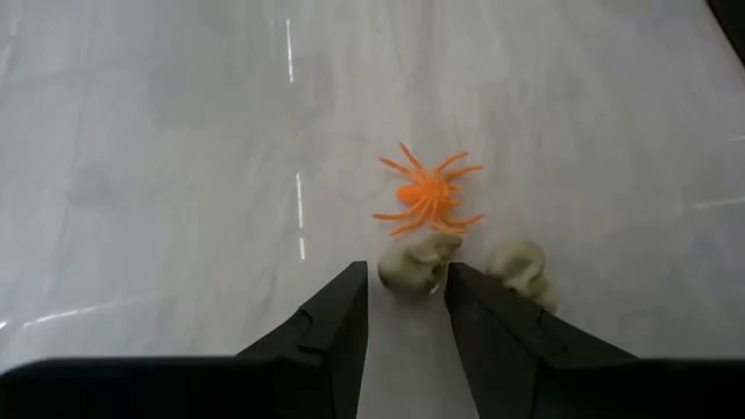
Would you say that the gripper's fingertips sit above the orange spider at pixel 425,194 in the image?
No.

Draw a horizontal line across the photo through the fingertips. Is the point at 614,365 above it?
No.

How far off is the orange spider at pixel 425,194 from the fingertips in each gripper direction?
Shift 0.5cm right, 2.1cm up and 1.5cm forward.

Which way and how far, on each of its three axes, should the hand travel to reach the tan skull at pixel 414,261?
0.1cm right, 0.5cm up and 0.0cm forward to reach the tan skull at pixel 414,261.

